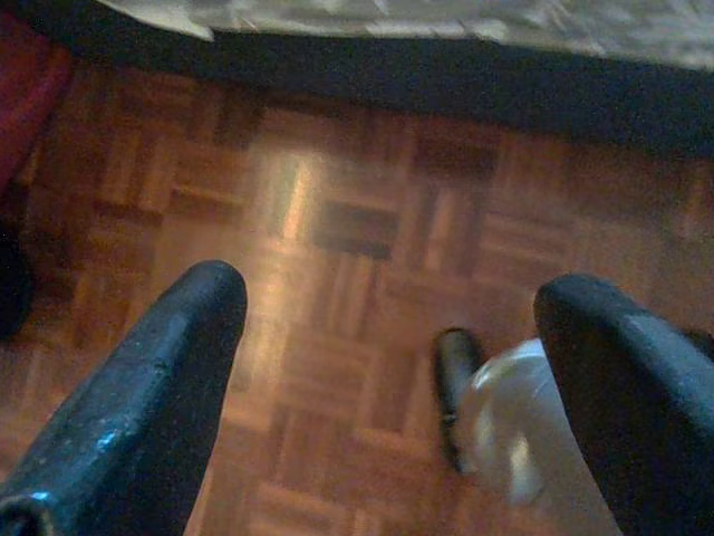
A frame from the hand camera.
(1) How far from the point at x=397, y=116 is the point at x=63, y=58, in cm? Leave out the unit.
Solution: 51.6
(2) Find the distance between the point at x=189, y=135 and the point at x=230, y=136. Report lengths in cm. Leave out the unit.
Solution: 6.9
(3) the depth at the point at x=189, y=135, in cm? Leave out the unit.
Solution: 70.7
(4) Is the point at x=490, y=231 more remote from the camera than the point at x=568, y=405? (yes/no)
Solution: Yes.
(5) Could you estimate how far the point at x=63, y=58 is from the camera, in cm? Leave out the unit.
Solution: 67.5
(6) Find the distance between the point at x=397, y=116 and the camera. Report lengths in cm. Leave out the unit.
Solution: 67.3
